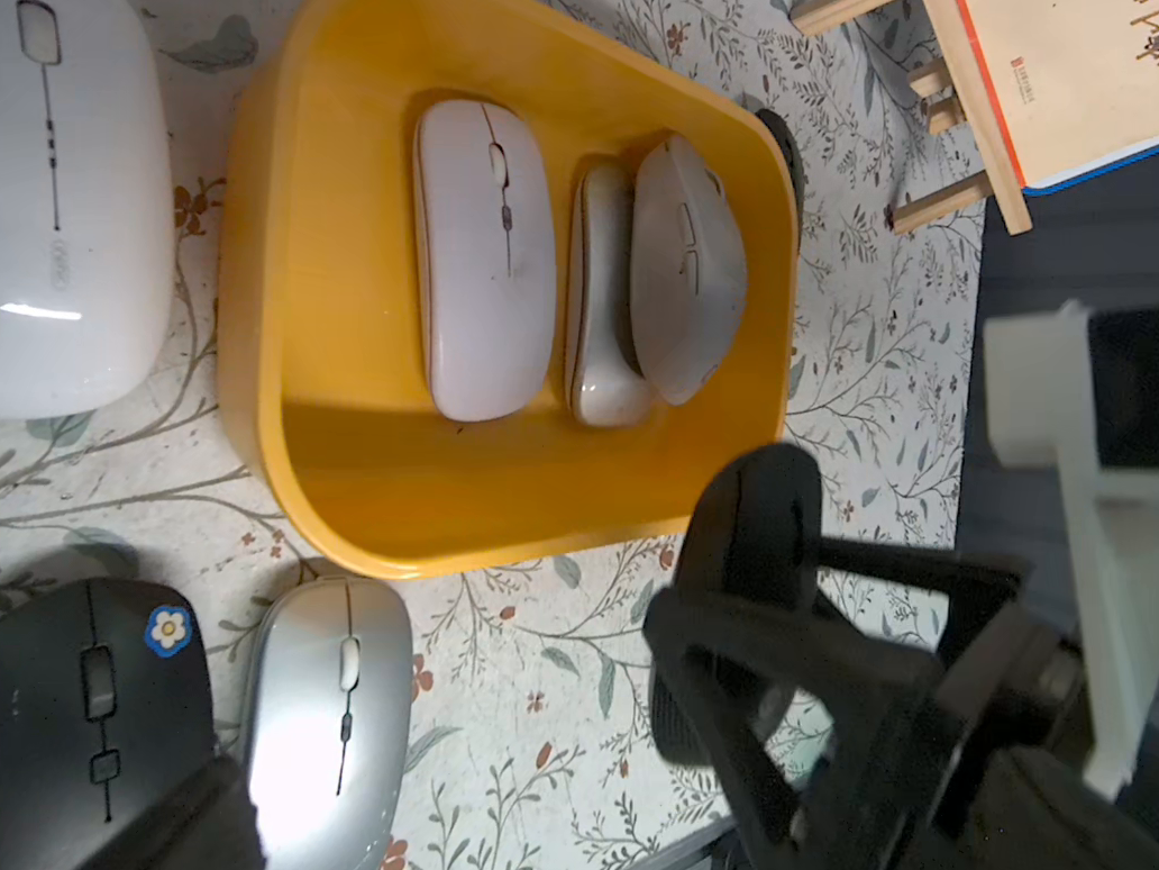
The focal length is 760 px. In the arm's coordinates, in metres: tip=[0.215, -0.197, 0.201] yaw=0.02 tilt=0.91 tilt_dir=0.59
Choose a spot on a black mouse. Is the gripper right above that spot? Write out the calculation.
Black mouse: at (85, 732)
Going straight down, the gripper lands at: (148, 535)
Offset right in the picture ≈ -0.022 m
Offset up in the picture ≈ -0.039 m
Picture right, in the arm's axes = (cos(yaw), sin(yaw)) = (cos(0.02), sin(0.02)) = (1.000, 0.020)
Picture up, in the arm's axes = (-sin(yaw), cos(yaw)) = (-0.020, 1.000)
Move = offset right × picture right + offset up × picture up = -0.022 × (1.000, 0.020) + (-0.039) × (-0.020, 1.000) = (-0.021, -0.039) m
Goal = tip + move = (0.215, -0.197) + (-0.021, -0.039) = (0.194, -0.236) m
Length of the move = √((-0.021)² + (-0.039)²) = 0.044 m
Lined up (within 0.02 m)? 0.044 ≥ 0.02, so no
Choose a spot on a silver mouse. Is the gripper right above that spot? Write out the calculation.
Silver mouse: at (326, 732)
Going straight down, the gripper lands at: (148, 535)
Offset right in the picture ≈ 0.042 m
Offset up in the picture ≈ -0.062 m
Picture right, in the arm's axes = (cos(yaw), sin(yaw)) = (cos(0.02), sin(0.02)) = (1.000, 0.020)
Picture up, in the arm's axes = (-sin(yaw), cos(yaw)) = (-0.020, 1.000)
Move = offset right × picture right + offset up × picture up = 0.042 × (1.000, 0.020) + (-0.062) × (-0.020, 1.000) = (0.043, -0.061) m
Goal = tip + move = (0.215, -0.197) + (0.043, -0.061) = (0.258, -0.258) m
Length of the move = √(0.043² + (-0.061)²) = 0.075 m
Lined up (within 0.02 m)? 0.075 ≥ 0.02, so no
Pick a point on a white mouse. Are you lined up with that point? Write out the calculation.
White mouse: at (483, 216)
Going straight down, the gripper lands at: (148, 535)
Offset right in the picture ≈ 0.091 m
Offset up in the picture ≈ 0.092 m
Picture right, in the arm's axes = (cos(yaw), sin(yaw)) = (cos(0.02), sin(0.02)) = (1.000, 0.020)
Picture up, in the arm's axes = (-sin(yaw), cos(yaw)) = (-0.020, 1.000)
Move = offset right × picture right + offset up × picture up = 0.091 × (1.000, 0.020) + 0.092 × (-0.020, 1.000) = (0.089, 0.094) m
Goal = tip + move = (0.215, -0.197) + (0.089, 0.094) = (0.304, -0.103) m
Length of the move = √(0.089² + 0.094²) = 0.129 m
Lined up (within 0.02 m)? 0.129 ≥ 0.02, so no
